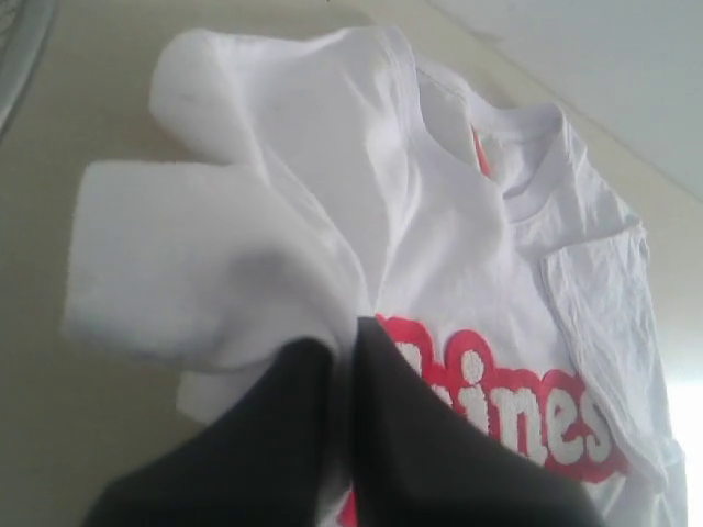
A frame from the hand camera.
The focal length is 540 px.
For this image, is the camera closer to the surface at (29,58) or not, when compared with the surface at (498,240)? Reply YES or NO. YES.
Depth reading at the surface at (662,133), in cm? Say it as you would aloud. Fifty-three centimetres.
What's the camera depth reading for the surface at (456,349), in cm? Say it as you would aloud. Twenty-eight centimetres.
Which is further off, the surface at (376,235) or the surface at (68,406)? The surface at (376,235).
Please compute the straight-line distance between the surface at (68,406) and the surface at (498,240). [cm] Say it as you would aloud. Twenty-four centimetres.
